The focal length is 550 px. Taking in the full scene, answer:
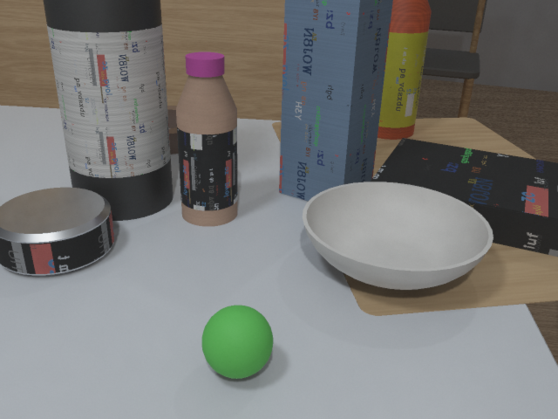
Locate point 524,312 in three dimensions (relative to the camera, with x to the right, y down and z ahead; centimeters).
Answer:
(16.5, 7.0, 37.1)

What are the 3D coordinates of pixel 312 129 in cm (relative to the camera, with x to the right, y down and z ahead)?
(2.9, -7.0, 48.1)

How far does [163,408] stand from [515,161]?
1.338ft

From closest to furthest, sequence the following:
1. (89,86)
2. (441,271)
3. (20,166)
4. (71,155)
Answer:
1. (441,271)
2. (89,86)
3. (71,155)
4. (20,166)

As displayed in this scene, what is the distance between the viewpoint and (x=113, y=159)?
44.5 centimetres

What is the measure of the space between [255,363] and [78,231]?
0.172m

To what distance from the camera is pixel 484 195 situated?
1.506ft

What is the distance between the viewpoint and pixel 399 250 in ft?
1.409

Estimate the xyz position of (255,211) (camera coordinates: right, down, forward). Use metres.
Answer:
(-0.021, 0.002, 0.493)

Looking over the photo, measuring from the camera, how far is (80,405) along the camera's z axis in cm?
28.9

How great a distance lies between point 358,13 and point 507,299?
0.237 m

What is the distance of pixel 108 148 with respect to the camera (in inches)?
17.34

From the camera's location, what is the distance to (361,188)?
1.513 feet

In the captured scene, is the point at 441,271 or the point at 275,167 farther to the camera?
the point at 275,167

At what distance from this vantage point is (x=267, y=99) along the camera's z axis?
3.450 feet

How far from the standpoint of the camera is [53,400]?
29.1cm

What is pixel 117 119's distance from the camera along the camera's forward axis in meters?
0.431

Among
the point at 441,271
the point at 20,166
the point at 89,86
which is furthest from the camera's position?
the point at 20,166

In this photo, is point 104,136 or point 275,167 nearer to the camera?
point 104,136

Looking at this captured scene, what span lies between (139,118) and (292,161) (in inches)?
5.65

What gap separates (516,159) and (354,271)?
0.879 feet

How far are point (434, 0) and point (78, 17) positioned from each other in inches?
87.67
